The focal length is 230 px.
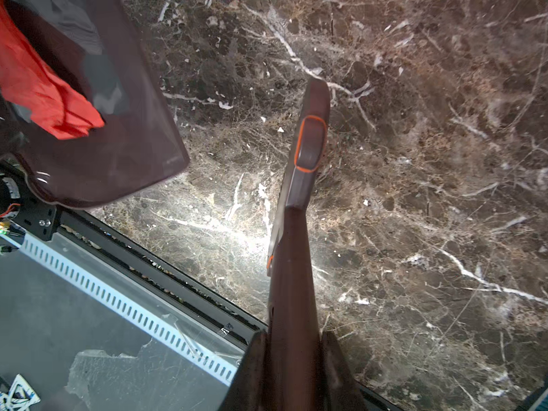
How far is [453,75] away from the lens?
0.267 metres

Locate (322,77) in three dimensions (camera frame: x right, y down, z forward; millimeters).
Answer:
(64, -155, 302)

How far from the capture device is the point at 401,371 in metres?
0.319

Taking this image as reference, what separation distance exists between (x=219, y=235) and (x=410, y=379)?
348mm

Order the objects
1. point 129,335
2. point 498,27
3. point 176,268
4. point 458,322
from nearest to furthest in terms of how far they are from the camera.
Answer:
point 498,27
point 458,322
point 176,268
point 129,335

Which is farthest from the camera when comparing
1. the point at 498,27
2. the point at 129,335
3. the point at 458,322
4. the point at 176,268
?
the point at 129,335

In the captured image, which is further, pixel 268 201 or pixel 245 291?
pixel 245 291

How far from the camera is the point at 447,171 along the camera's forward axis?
279mm

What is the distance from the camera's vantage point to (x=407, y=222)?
0.296 m

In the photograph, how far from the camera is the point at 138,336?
0.413 metres

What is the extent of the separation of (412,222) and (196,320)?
0.362 m

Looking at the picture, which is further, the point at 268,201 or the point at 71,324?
the point at 71,324

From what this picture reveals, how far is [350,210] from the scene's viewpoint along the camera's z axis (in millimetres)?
312

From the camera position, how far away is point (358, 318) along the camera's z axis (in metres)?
0.326

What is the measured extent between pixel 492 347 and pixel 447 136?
0.276 meters

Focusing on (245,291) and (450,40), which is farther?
(245,291)

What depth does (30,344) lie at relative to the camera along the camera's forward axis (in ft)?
1.547

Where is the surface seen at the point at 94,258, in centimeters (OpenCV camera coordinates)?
(-30.4, 8.5, 41.4)

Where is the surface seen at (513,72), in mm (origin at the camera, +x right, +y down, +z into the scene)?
(279, -145, 253)

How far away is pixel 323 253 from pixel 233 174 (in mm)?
169

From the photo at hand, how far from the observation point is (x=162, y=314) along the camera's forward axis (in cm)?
39.6

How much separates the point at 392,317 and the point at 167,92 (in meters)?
0.445

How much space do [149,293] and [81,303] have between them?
14.1 centimetres
